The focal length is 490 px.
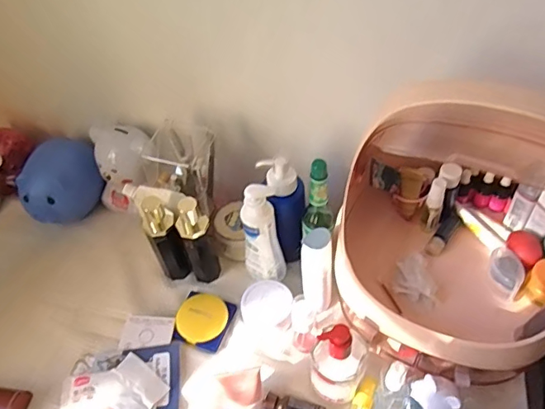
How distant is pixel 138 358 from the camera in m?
0.722

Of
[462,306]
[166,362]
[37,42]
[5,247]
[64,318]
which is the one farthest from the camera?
[37,42]

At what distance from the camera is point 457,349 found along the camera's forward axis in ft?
1.828

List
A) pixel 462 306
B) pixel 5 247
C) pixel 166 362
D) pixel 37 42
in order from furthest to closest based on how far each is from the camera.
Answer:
pixel 37 42 > pixel 5 247 > pixel 166 362 > pixel 462 306

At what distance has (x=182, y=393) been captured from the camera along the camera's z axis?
69.0 centimetres

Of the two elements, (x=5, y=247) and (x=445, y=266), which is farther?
(x=5, y=247)

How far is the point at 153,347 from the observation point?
2.392 ft

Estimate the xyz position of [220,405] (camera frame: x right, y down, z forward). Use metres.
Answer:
(-0.073, 0.280, 0.689)

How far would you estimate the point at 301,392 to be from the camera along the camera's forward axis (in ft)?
2.233

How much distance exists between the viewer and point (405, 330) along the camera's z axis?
59.9cm

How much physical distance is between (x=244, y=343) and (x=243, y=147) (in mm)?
320

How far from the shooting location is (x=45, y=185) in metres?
0.850

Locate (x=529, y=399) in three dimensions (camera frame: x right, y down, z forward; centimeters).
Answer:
(33.6, 25.5, 64.6)

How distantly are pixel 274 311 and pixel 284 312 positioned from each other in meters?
0.015

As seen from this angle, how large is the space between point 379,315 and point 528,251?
202 millimetres

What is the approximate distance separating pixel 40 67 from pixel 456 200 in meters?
1.181

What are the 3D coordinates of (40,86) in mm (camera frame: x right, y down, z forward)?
(-640, -324, 1361)

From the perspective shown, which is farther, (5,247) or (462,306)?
(5,247)

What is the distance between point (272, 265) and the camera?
2.475 ft

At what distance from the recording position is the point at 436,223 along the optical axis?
2.215 feet

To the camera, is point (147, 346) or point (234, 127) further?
point (234, 127)

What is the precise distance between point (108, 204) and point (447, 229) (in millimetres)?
584

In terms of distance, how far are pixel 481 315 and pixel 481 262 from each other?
7.0 centimetres
